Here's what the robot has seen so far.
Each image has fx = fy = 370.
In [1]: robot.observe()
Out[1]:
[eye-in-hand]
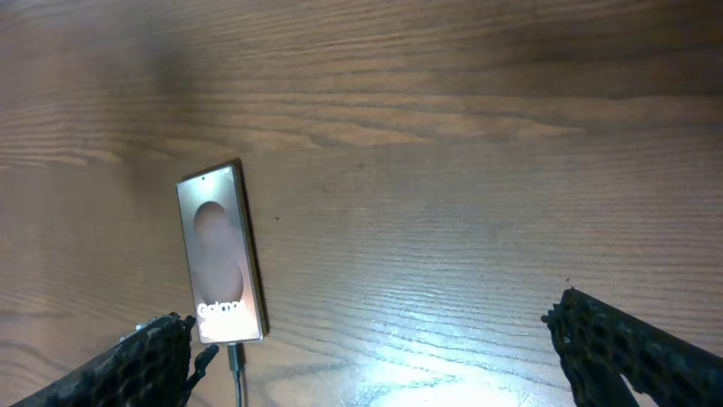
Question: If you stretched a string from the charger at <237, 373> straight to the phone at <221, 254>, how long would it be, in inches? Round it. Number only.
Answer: 4

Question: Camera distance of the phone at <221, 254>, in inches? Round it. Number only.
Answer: 14

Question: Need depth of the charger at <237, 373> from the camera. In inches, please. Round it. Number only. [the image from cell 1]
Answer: 13

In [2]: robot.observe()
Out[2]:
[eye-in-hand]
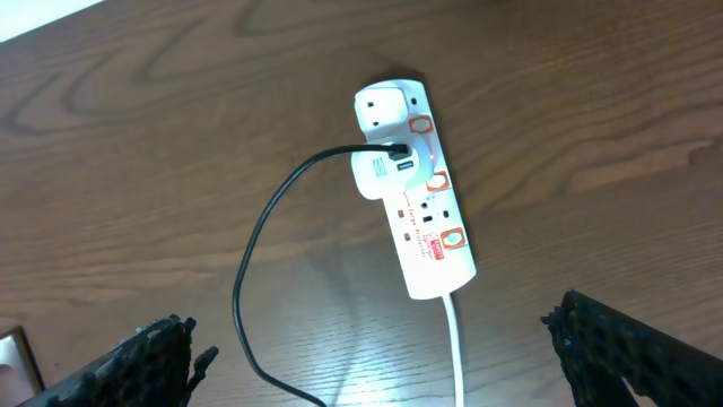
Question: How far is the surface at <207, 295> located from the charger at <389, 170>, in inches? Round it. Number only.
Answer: 10

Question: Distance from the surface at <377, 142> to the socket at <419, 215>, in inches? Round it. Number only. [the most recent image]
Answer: 3

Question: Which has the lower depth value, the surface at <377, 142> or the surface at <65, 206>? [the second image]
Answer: surface at <377, 142>

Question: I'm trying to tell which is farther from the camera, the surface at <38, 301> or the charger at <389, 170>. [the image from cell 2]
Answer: surface at <38, 301>

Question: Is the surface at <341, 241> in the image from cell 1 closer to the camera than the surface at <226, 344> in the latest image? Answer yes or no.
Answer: Yes

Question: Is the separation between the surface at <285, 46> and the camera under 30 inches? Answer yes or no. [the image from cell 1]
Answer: Yes

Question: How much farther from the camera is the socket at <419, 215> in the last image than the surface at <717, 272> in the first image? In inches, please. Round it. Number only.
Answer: 5

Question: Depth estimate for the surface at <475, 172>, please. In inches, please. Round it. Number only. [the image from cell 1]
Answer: 11

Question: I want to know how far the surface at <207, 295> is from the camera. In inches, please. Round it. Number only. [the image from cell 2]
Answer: 16

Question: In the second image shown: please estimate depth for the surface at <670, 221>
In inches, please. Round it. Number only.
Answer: 13

